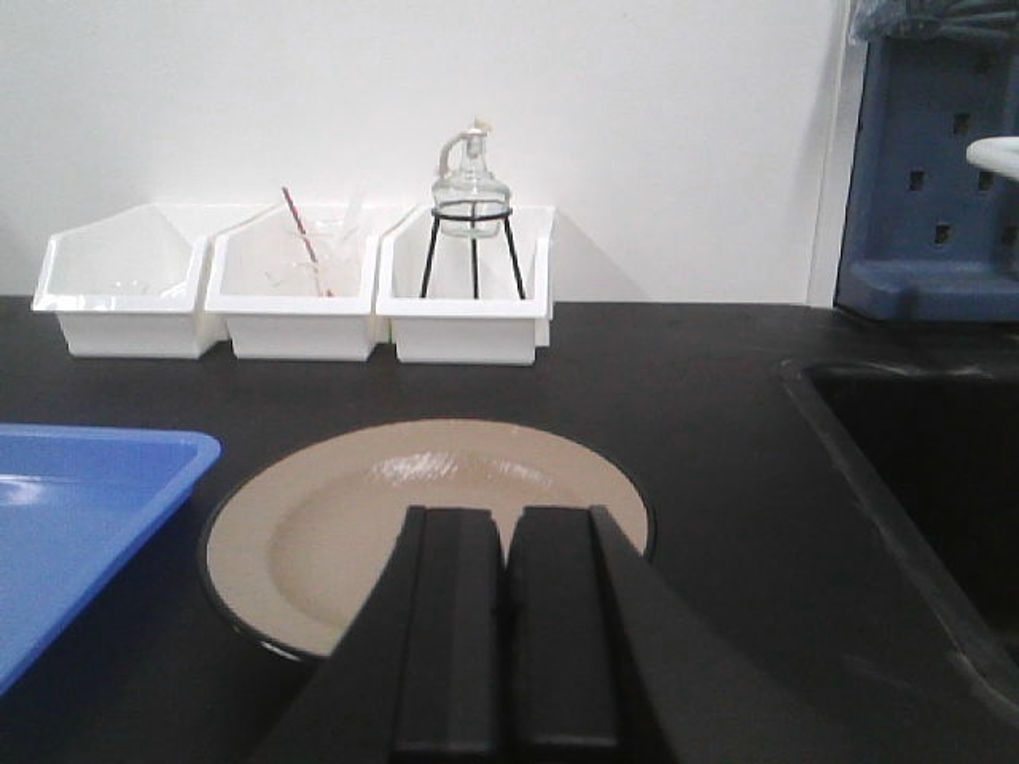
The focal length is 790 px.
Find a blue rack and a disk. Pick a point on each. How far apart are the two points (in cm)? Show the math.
Blue rack: pixel (932, 177), depth ≈ 80.5 cm
Disk: pixel (368, 534), depth ≈ 42.7 cm
Gap across the image ≈ 57.6 cm
Depth gap = 80.5 - 42.7 = 37.8 cm
Distance = sqrt(gap across the image^2 + depth gap^2) = sqrt(57.6^2 + 37.8^2) = 68.9 cm
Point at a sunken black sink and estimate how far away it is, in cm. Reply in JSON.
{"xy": [924, 462], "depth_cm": 68.7}
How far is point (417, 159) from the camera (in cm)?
87.0
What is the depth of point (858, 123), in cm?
80.7
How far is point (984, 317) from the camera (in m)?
0.763
